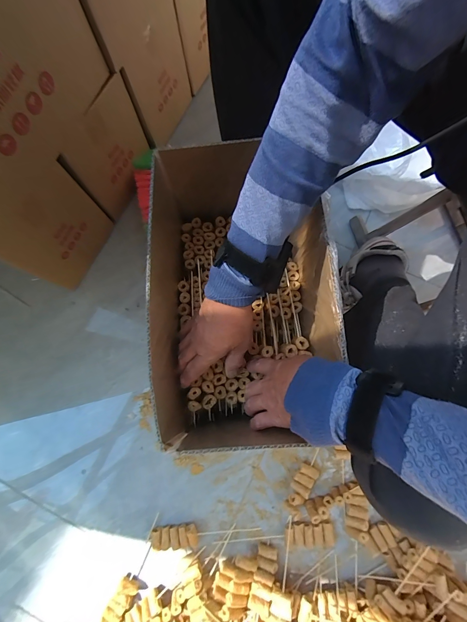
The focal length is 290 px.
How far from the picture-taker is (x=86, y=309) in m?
0.664

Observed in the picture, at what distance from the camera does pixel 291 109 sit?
9.36 inches

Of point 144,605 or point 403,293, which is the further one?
point 144,605

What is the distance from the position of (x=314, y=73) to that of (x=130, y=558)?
0.804 m

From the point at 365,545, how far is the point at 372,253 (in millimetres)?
549

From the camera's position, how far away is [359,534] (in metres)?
0.536

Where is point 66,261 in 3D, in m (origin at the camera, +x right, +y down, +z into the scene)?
(-0.350, -0.104, 0.603)

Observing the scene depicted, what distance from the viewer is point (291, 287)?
0.464 m

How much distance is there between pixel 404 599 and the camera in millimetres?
497

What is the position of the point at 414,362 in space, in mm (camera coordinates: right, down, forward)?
(196, 56, 311)

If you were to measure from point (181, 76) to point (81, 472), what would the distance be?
3.033 feet

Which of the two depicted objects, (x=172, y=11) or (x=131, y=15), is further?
(x=172, y=11)

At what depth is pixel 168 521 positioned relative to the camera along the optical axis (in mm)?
570

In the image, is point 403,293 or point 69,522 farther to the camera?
point 69,522

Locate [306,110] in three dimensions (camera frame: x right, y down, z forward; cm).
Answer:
(5.9, -16.3, 23.3)

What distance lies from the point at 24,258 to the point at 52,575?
0.618m

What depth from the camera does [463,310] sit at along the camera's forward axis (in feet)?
1.010

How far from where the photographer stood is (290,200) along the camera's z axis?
27.6 cm

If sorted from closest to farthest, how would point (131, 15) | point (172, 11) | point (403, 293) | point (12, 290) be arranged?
point (403, 293), point (131, 15), point (172, 11), point (12, 290)

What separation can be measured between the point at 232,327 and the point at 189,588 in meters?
0.522

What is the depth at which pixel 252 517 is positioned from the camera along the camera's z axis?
22.75 inches

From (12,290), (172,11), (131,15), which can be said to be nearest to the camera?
(131,15)

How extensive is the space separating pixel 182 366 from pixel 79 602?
1.838ft
